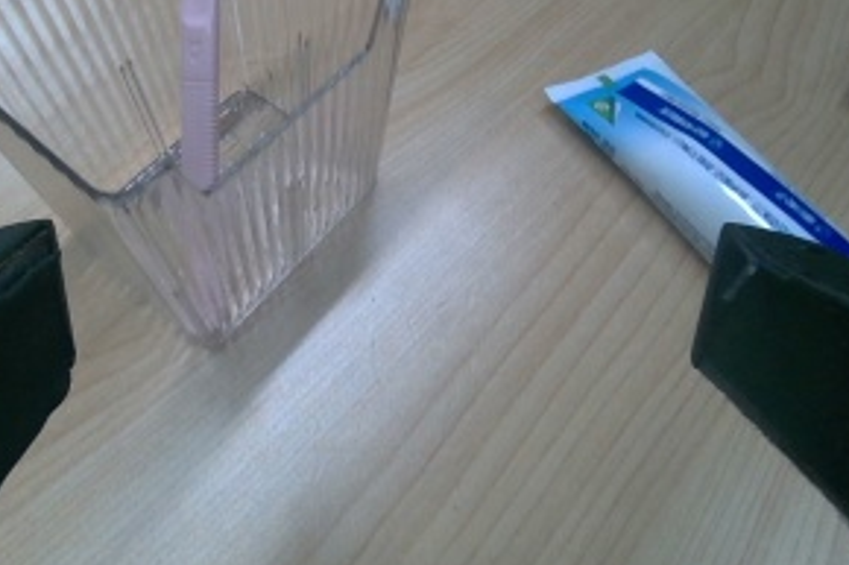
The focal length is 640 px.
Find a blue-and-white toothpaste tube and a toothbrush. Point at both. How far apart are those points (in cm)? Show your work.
Blue-and-white toothpaste tube: at (698, 171), depth ≈ 23.4 cm
Toothbrush: at (197, 10), depth ≈ 19.9 cm
Offset across the image ≈ 18.3 cm
Depth offset = 23.4 − 19.9 = 3.5 cm
Straight-line distance = √(offset across the image² + depth offset²) = √(18.3² + 3.5²) = 18.6 cm
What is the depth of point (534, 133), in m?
0.273
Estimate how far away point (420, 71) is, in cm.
29.0
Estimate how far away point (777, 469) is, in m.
0.207
